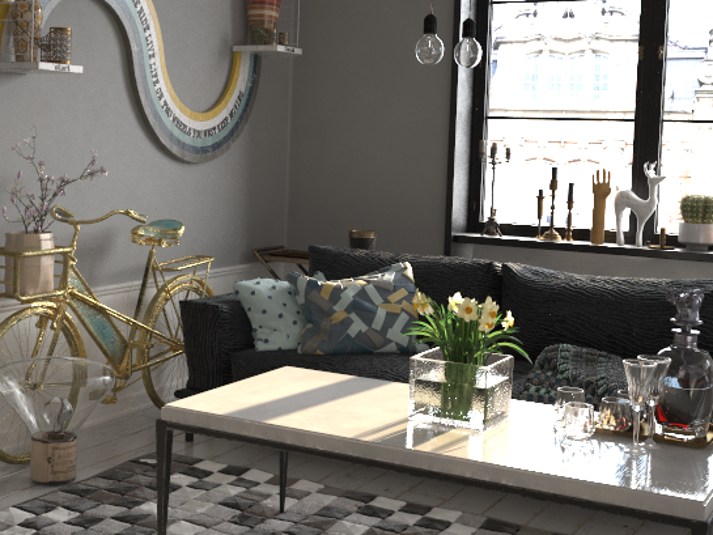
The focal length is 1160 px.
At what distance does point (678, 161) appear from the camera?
117 feet

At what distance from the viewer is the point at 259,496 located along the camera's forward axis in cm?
403

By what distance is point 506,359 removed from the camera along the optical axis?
322cm

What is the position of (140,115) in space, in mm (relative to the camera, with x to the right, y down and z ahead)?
(-965, -679, 5095)

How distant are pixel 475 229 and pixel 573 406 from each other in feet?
9.94

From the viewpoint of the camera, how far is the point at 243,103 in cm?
581

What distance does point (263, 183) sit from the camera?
613 cm

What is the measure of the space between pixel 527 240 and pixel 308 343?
1615mm

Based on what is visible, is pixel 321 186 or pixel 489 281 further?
pixel 321 186

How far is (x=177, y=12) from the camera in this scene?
17.3 feet

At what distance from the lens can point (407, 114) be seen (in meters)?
6.01

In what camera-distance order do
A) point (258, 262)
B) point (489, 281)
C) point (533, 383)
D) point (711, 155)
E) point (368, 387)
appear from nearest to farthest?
1. point (368, 387)
2. point (533, 383)
3. point (489, 281)
4. point (258, 262)
5. point (711, 155)

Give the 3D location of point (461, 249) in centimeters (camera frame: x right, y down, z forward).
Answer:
(53, -10, 606)

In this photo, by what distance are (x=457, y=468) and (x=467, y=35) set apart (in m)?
1.16

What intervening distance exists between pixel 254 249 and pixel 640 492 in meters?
3.57

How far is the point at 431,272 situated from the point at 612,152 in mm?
32796

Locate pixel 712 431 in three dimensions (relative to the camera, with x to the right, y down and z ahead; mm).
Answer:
(948, 436, 3242)

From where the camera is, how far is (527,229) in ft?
19.6

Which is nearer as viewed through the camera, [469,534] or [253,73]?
[469,534]

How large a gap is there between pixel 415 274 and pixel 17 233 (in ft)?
5.42

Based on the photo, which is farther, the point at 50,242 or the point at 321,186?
the point at 321,186

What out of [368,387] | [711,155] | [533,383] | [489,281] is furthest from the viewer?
[711,155]

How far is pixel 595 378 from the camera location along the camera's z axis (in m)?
4.10
